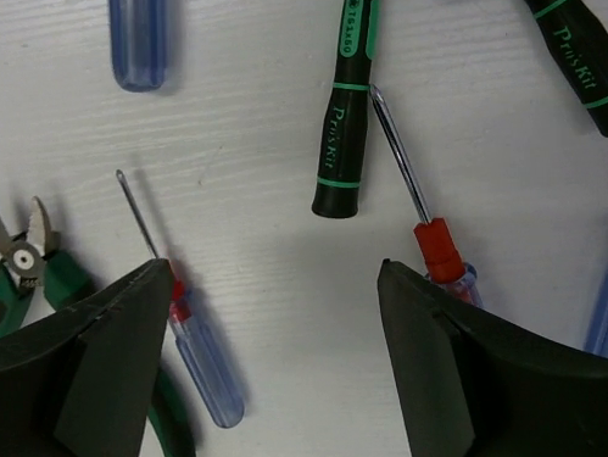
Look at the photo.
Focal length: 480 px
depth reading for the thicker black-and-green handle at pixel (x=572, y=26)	151 millimeters
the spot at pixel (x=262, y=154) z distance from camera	188 millimeters
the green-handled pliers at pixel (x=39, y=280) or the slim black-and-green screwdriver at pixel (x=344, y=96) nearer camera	The slim black-and-green screwdriver
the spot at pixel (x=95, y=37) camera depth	178 millimeters
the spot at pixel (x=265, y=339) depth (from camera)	216 millimeters
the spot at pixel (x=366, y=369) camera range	216 millimeters
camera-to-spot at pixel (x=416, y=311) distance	108 millimeters
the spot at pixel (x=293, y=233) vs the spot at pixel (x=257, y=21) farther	The spot at pixel (x=293, y=233)
